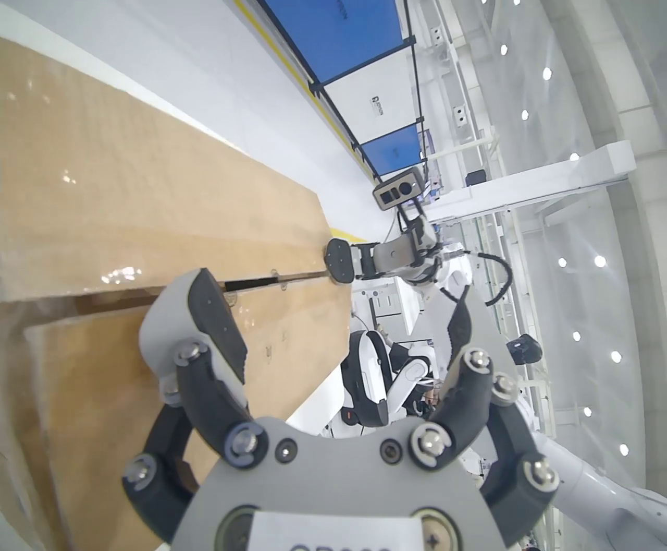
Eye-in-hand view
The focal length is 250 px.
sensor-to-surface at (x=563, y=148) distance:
18.5 ft
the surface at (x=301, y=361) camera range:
0.8 ft
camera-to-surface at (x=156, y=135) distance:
0.5 ft
